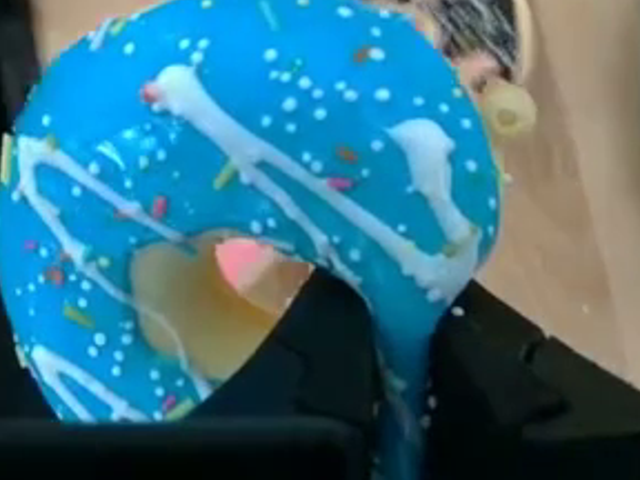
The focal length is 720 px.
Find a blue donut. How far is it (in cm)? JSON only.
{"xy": [256, 112], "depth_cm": 8.2}
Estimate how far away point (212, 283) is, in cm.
10.5
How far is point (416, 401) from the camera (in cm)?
8.2
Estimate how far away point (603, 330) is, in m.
0.23
